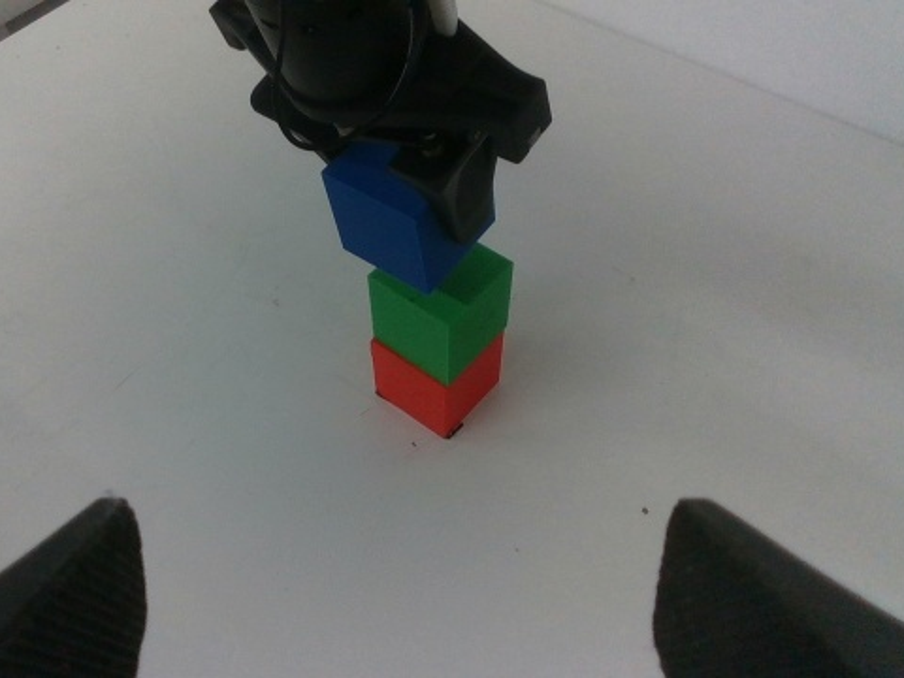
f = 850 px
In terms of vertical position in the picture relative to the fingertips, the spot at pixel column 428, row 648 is further down.
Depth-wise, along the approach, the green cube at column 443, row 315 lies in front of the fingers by 10 in.
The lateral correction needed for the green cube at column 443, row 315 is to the right.
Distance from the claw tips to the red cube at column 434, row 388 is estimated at 12 in.
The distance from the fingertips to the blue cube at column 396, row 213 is 9 in.
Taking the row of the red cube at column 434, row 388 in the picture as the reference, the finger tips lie below it.
